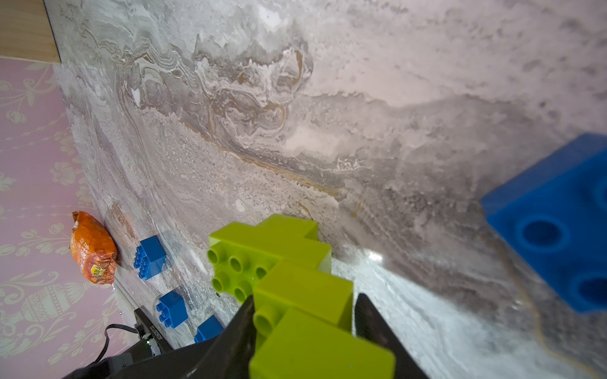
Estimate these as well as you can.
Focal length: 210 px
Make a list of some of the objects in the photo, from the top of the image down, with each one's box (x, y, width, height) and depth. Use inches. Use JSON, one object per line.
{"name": "orange snack bag", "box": [70, 211, 47, 73], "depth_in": 17.0}
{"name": "blue toy block", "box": [134, 236, 32, 44], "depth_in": 11.0}
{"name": "blue toy block", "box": [156, 290, 32, 38], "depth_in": 11.0}

